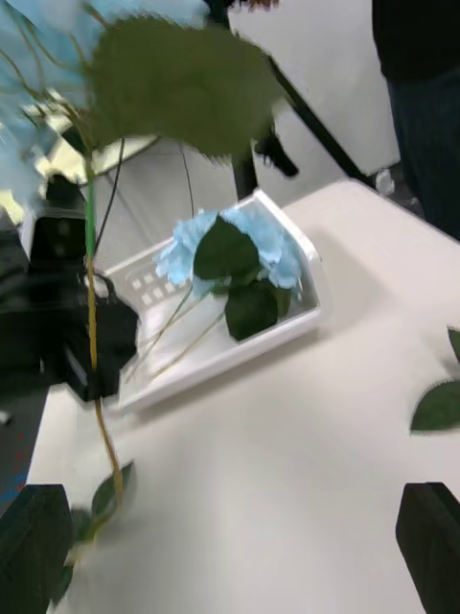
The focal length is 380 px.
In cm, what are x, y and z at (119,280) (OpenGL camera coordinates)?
(-19.6, 5.1, -69.9)

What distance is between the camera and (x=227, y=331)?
0.599 meters

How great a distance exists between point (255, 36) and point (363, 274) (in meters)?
1.670

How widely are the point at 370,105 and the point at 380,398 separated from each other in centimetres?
204.6

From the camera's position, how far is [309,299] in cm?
54.6

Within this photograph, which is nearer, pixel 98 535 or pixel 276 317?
pixel 98 535

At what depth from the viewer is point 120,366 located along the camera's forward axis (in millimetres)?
283

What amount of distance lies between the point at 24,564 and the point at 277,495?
0.356 meters

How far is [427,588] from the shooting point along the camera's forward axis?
84mm

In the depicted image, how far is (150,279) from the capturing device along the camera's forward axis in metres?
0.712

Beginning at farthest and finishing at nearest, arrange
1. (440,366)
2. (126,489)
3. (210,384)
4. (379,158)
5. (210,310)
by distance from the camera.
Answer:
(379,158) → (210,310) → (210,384) → (126,489) → (440,366)

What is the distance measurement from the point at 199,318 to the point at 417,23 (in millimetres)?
689

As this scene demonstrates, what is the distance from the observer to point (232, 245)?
47.2cm

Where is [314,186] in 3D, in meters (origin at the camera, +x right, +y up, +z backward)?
(0.529, 0.719, -2.220)

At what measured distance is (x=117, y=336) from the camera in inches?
11.14

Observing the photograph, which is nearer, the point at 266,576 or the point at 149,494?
the point at 266,576

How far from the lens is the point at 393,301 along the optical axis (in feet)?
1.694

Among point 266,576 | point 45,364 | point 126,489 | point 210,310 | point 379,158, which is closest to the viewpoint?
point 45,364

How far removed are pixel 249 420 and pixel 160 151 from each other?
1776 millimetres

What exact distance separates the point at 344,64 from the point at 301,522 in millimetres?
2114

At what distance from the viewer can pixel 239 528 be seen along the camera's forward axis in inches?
15.04

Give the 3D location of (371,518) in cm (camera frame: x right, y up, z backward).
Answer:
(13.4, -19.2, -34.1)

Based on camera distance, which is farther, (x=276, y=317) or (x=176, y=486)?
(x=276, y=317)
